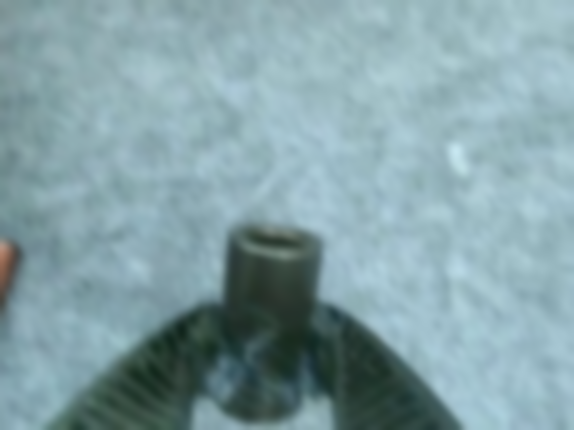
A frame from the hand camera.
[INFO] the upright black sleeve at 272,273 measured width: 2.1 centimeters
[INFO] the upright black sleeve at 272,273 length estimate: 3.7 centimeters
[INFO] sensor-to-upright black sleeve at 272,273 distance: 10.6 centimeters
